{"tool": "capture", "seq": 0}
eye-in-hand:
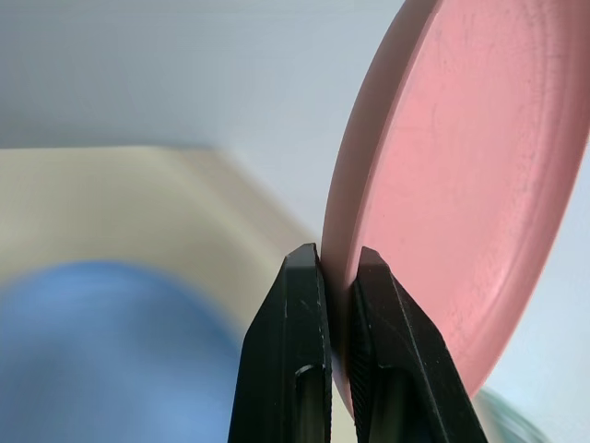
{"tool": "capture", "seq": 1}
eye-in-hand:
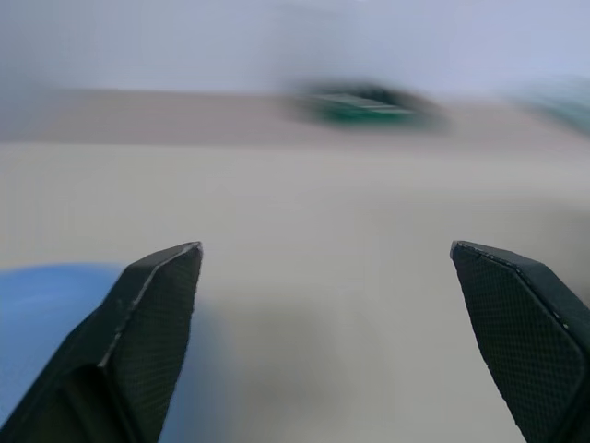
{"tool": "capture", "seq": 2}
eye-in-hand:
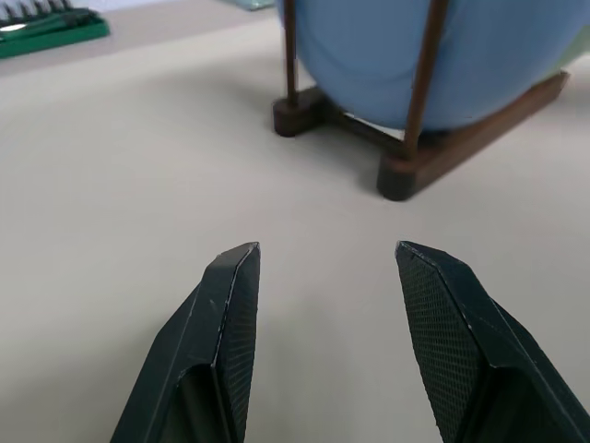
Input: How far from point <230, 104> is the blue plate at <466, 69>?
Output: 17.8 cm
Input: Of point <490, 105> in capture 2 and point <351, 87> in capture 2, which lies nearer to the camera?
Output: point <490, 105> in capture 2
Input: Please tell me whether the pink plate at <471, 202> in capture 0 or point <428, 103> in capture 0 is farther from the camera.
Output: the pink plate at <471, 202> in capture 0
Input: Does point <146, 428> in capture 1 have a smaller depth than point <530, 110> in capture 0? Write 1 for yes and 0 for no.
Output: 1
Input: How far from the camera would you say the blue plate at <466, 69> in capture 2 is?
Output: 16.1 cm
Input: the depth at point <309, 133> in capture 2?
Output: 25.3 cm
